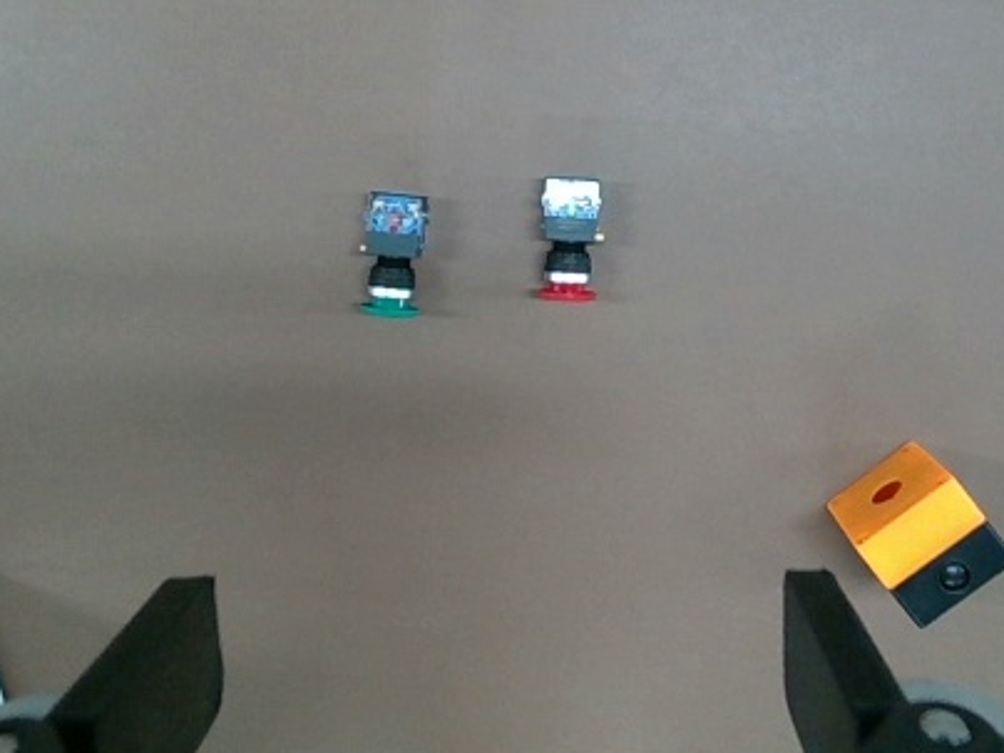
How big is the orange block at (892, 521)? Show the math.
Real span ≈ 7.0 cm
Opposite edges: (858, 547), (954, 477)
Span in the image = √((954 − 858)² + (547 − 477)²) = 119 px
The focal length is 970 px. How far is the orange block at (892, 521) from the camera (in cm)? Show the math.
Distance = focal length × real span ÷ span in the image = 970 × 7.0 ÷ 119 = 57.1 cm
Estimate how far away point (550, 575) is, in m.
0.65
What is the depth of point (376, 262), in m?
0.63
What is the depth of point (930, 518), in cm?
56.0
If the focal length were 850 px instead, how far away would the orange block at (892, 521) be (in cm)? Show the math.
Distance = focal length × real span ÷ span in the image = 850 × 7.0 ÷ 119 = 50.0 cm
